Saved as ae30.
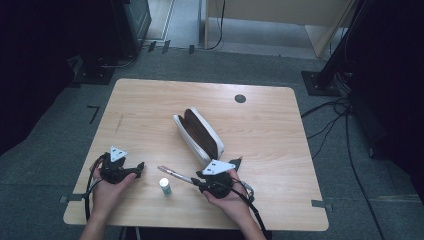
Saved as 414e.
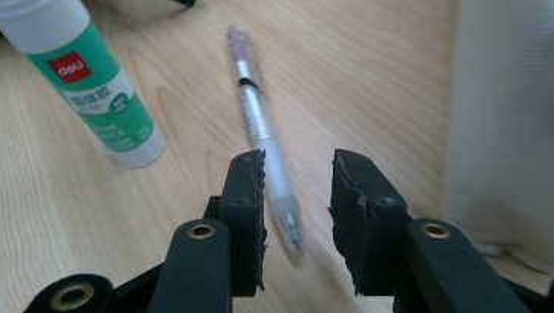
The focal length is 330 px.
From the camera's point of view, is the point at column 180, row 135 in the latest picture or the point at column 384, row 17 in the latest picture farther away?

The point at column 384, row 17 in the latest picture

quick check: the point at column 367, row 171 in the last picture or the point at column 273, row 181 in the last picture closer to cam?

The point at column 367, row 171 in the last picture

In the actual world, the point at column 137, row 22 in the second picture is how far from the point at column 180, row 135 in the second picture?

Approximately 11.5 cm

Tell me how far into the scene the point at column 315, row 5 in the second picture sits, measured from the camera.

Approximately 22.2 cm

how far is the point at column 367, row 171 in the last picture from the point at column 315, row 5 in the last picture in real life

Approximately 16.9 cm

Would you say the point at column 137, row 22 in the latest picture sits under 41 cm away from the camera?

Yep

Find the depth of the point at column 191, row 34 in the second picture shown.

Approximately 21.8 cm

